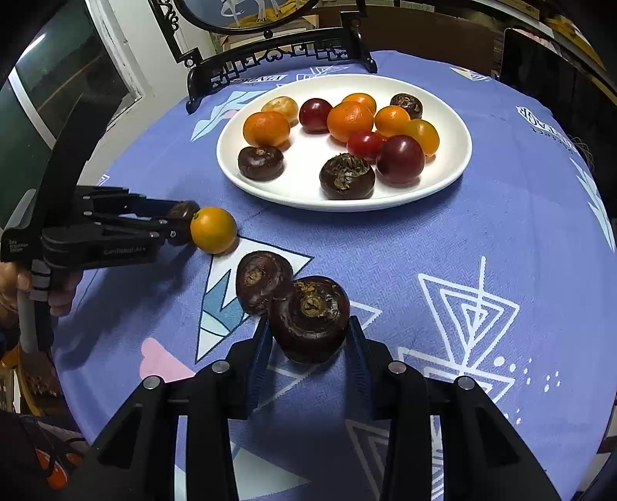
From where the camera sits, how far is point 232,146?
216mm

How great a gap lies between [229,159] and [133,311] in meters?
0.170

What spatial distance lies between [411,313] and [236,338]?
0.382 feet

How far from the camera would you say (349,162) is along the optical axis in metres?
0.157

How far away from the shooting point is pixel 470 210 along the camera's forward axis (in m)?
0.162

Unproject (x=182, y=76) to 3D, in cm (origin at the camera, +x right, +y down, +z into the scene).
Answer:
(-74.9, -108.8, 91.5)

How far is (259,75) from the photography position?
394mm

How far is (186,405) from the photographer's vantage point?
6.2 centimetres

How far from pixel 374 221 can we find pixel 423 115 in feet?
0.551

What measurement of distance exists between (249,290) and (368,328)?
0.252 ft

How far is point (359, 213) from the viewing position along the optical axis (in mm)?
178

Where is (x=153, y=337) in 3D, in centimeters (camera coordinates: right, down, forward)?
(-12.9, 6.2, 15.8)

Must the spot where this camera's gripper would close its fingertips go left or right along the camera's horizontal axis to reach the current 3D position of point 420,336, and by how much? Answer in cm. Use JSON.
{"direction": "right", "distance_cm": 6.7}

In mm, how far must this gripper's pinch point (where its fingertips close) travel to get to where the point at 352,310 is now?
32

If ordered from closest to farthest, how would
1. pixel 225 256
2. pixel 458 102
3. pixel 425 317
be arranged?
pixel 425 317
pixel 225 256
pixel 458 102

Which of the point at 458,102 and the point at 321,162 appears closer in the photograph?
the point at 321,162

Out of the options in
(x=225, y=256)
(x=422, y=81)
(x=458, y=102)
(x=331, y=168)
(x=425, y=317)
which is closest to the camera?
(x=425, y=317)

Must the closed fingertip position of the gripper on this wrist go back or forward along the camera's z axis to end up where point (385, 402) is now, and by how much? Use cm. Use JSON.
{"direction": "back", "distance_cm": 6.6}

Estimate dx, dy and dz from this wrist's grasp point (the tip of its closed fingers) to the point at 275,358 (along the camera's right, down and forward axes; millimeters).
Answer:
(-23, 24, 10)

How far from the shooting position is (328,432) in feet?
0.367

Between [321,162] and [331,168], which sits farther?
[321,162]

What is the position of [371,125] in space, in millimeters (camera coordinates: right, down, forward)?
(57, -127, 188)

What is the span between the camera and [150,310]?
17.1 centimetres

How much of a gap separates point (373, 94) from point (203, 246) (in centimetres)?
27.8

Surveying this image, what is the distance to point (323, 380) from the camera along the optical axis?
0.129 m

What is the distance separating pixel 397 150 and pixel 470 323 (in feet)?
0.427

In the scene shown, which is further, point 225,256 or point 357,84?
point 357,84
